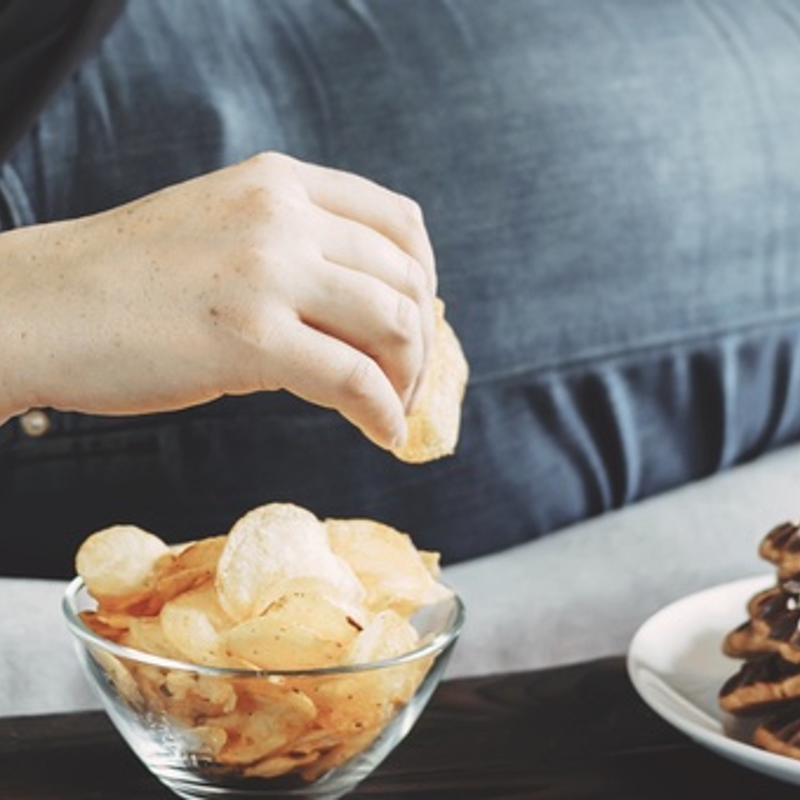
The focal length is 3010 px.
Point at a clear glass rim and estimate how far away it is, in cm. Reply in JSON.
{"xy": [238, 671], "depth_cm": 85.4}
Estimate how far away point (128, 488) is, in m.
1.202
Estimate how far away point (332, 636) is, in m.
0.867
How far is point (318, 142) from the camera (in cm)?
125.6
